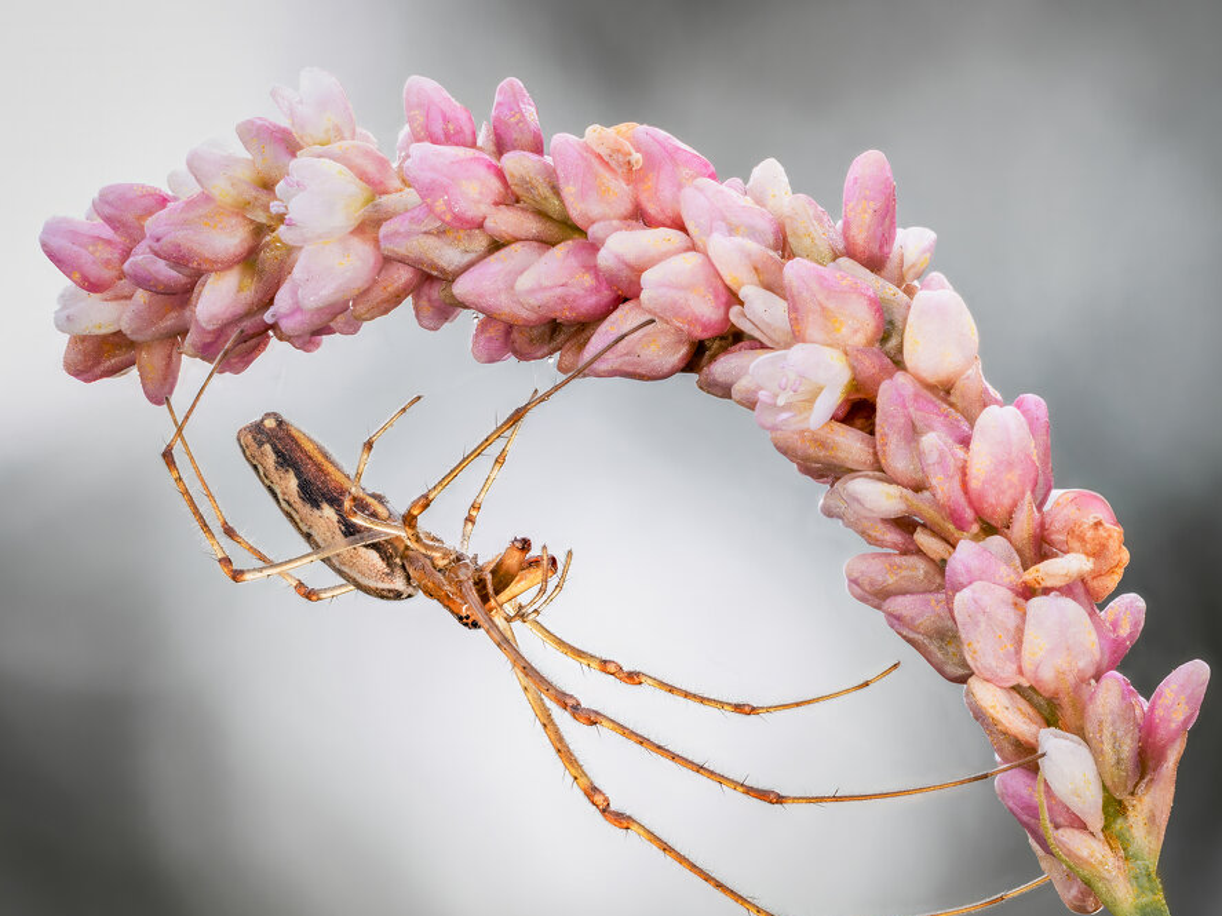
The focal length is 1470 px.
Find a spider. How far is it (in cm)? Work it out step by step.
Pixel: (482, 606)
Endpoints: (170, 409), (962, 913)
Span in pixels = sqrt((962 - 170)^2 + (913 - 409)^2) = 939 px
Actual span ≈ 2.8 cm
Depth = focal length * actual span / span in pixels = 1470 * 2.8 / 939 = 4.4 cm
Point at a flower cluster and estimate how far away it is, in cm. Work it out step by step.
Pixel: (715, 320)
Endpoints: (199, 154), (1204, 670)
Span in pixels = sqrt((1204 - 199)^2 + (670 - 154)^2) = 1130 px
Actual span ≈ 2.5 cm
Depth = focal length * actual span / span in pixels = 1470 * 2.5 / 1130 = 3.3 cm
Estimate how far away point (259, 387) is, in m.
0.049
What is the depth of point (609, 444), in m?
0.050
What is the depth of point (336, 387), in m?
0.049
